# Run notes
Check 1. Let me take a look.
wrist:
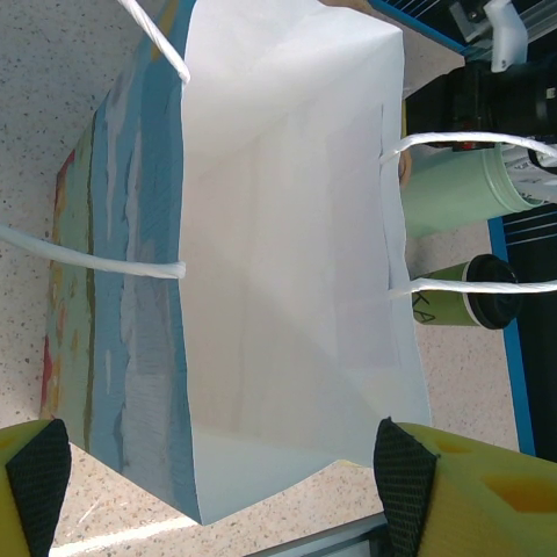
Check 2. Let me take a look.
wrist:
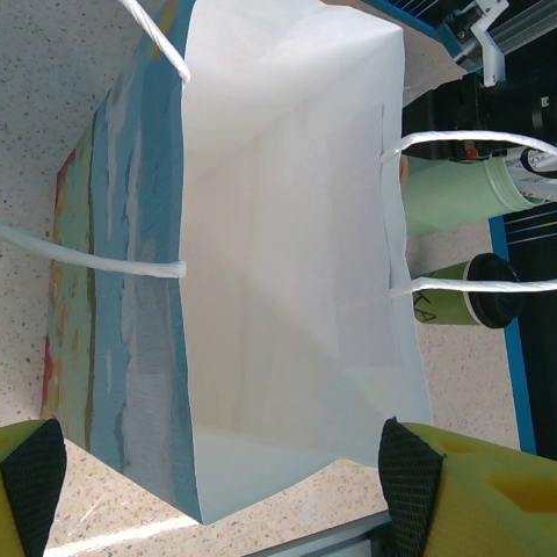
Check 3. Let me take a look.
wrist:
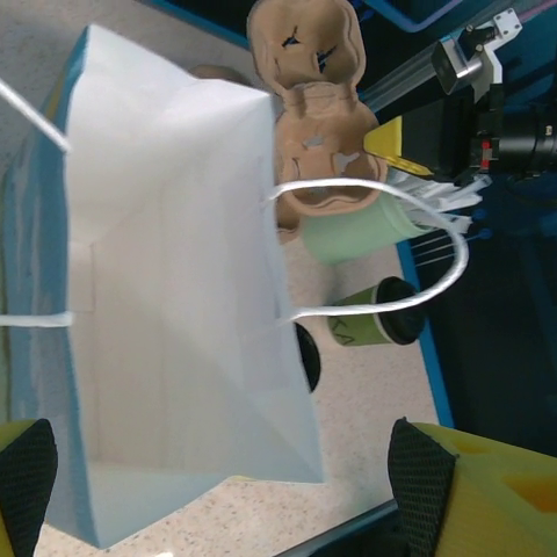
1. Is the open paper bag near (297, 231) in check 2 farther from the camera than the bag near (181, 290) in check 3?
no
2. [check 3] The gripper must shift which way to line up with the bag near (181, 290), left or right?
left
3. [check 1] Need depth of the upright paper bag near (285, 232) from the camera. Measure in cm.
27.7 centimeters
